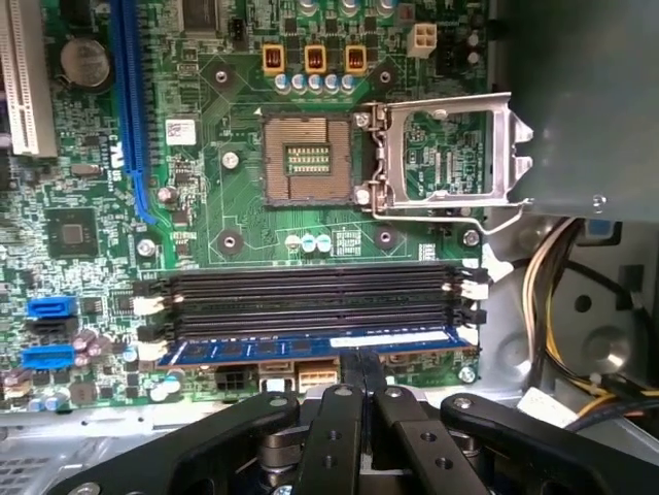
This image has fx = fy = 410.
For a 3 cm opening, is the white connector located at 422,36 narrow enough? Yes
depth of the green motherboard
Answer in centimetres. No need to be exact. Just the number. 18
